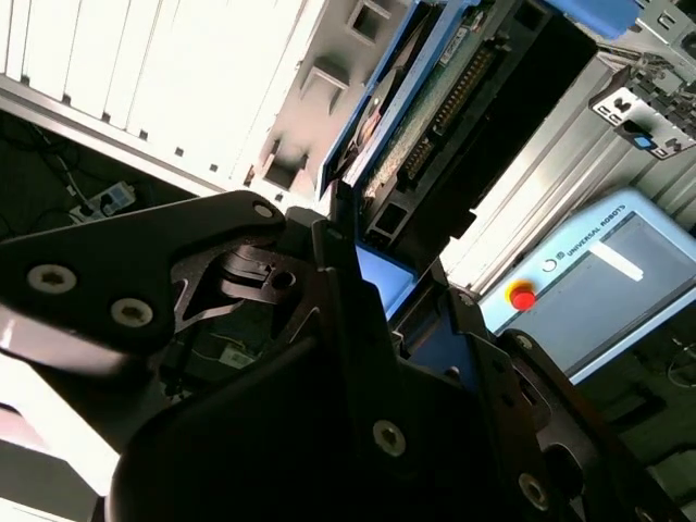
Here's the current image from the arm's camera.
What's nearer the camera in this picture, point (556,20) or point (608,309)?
point (556,20)
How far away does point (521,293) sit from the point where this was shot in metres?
0.523 m
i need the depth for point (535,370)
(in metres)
0.114 m
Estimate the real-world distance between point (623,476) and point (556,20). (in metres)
0.108 m
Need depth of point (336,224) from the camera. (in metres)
0.122 m
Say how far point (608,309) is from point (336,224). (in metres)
0.573 m
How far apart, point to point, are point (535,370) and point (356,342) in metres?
0.059 m
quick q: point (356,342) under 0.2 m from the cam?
yep
